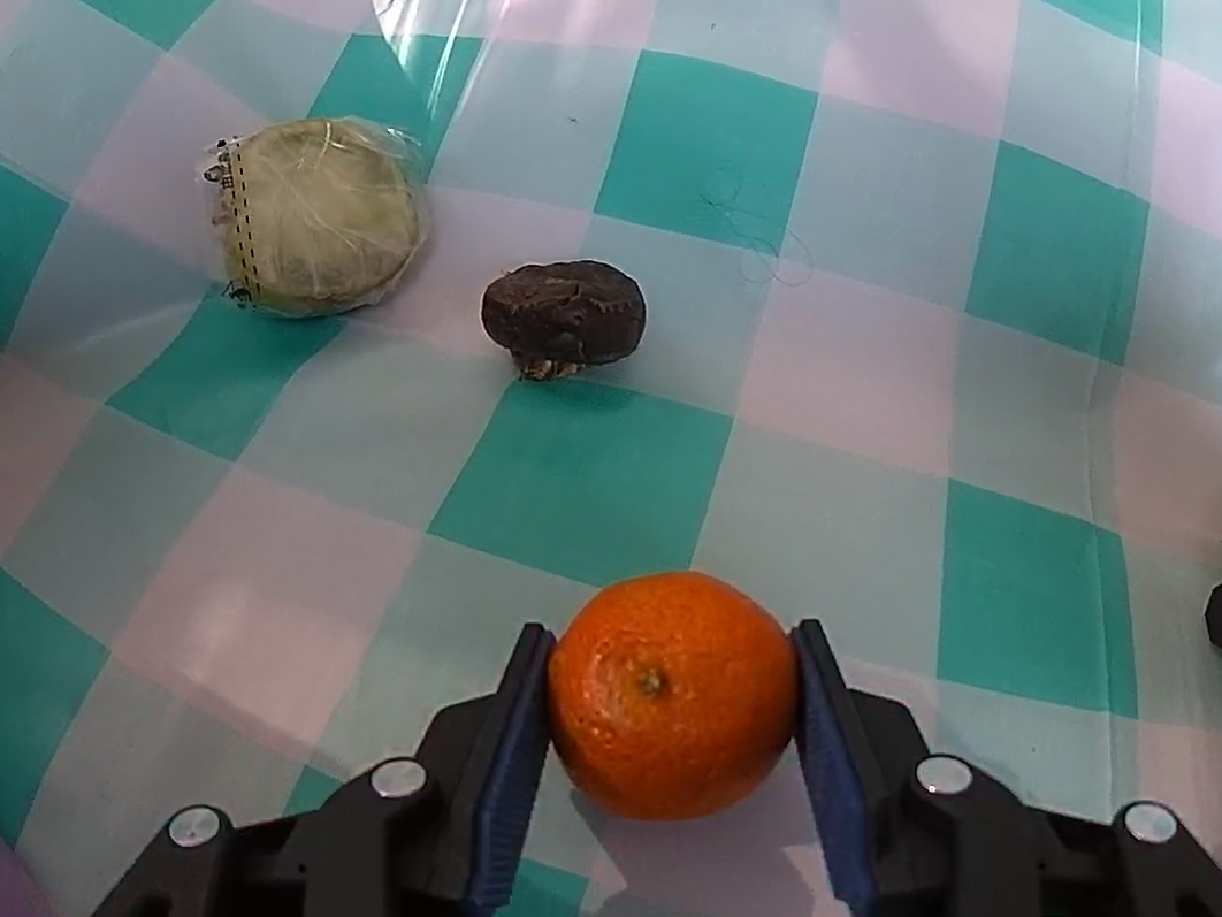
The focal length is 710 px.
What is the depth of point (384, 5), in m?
0.20
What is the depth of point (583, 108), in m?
0.20
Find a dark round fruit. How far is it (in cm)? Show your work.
Position in the image: (559, 318)
Edges: (486, 330), (645, 304)
Apparent size = sqrt((645 - 486)^2 + (330 - 304)^2) = 161 px
Physical size ≈ 3.9 cm
Depth = focal length * physical size / apparent size = 710 * 3.9 / 161 = 17.2 cm
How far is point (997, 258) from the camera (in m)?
0.19
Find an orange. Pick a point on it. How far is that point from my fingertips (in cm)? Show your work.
Where the fingertips would meet: at (675, 655), depth ≈ 13.1 cm
Orange: at (674, 681), depth ≈ 9.6 cm
Forward = object depth - fingertip depth = 9.6 - 13.1 = -3.5 cm
Right of the fingertips ≈ 0.0 cm
Down from the fingertips ≈ -0.5 cm
Distance = sqrt(forward^2 + right^2 + down^2) = sqrt((-3.5)^2 + 0.0^2 + (-0.5)^2) = 3.5 cm
